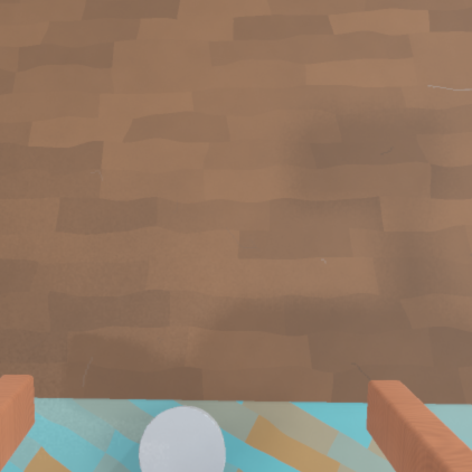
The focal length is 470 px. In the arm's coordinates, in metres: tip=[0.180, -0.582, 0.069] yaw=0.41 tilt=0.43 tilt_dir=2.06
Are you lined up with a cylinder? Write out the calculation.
Cylinder: at (182, 453)
Where the gripper would land: (202, 400)
Offset right in the image ≈ -0.005 m
Offset up in the image ≈ -0.017 m
Image right, in the arm's axes = (cos(yaw), sin(yaw)) = (cos(0.41), sin(0.41)) = (0.917, 0.399)
Image up, in the arm's axes = (-sin(yaw), cos(yaw)) = (-0.399, 0.917)
Move = offset right × image right + offset up × image up = -0.005 × (0.917, 0.399) + (-0.017) × (-0.399, 0.917) = (0.002, -0.018) m
Target = tip + move = (0.180, -0.582) + (0.002, -0.018) = (0.182, -0.600) m
Distance to move = √(0.002² + (-0.018)²) = 0.018 m
Lined up (within 0.02 m)? 0.018 < 0.02, so yes
